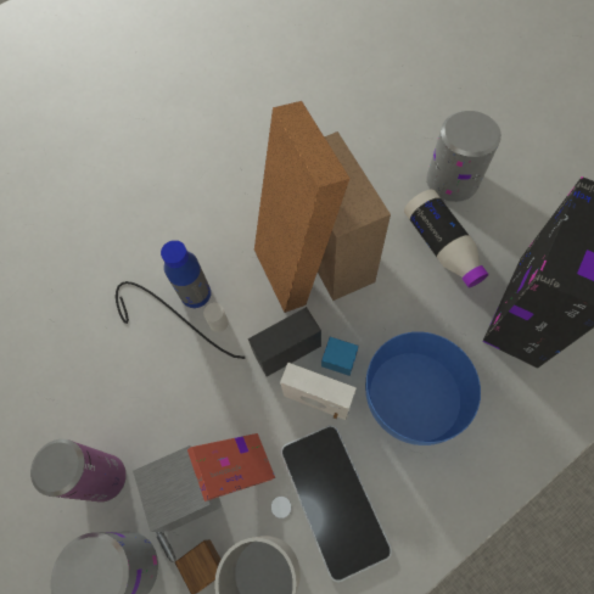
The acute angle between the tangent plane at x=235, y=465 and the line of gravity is 39 degrees.
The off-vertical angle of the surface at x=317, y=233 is 0 degrees.
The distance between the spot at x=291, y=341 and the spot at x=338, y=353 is 0.065m.
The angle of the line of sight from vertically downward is 23 degrees.
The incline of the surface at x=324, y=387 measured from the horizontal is 0 degrees.
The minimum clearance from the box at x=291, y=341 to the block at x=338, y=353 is 0.008m.
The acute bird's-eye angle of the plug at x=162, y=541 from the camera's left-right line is 54 degrees.
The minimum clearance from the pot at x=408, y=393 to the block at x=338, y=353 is 0.020m.
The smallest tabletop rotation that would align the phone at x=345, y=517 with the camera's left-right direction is 67 degrees.
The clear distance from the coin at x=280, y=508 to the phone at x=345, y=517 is 0.010m.
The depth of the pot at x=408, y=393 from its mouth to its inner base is 0.056m.
